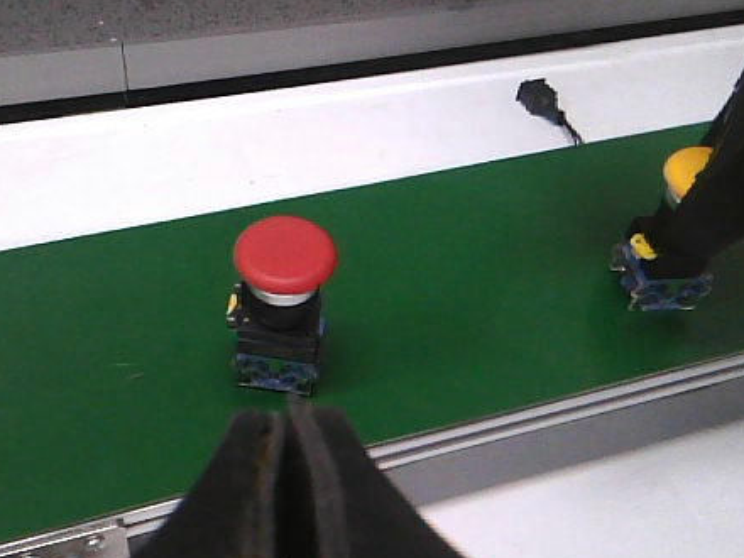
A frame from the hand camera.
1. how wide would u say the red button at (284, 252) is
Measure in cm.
~3.7 cm
